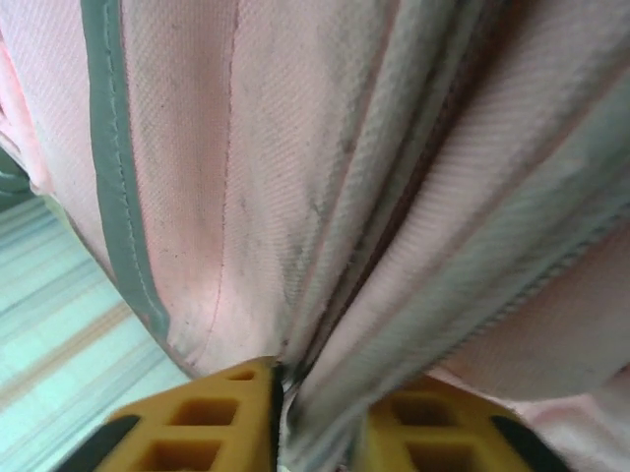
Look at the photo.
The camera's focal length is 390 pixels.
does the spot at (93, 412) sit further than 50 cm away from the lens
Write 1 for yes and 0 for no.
1
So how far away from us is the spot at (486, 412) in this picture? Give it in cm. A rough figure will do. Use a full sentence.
The range from the camera to the spot at (486, 412) is 6 cm.
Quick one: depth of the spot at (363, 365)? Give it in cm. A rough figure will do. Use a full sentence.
Seen from the camera, the spot at (363, 365) lies at a depth of 6 cm.
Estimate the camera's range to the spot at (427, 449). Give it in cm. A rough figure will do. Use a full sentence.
Looking through the camera, the spot at (427, 449) is about 6 cm away.
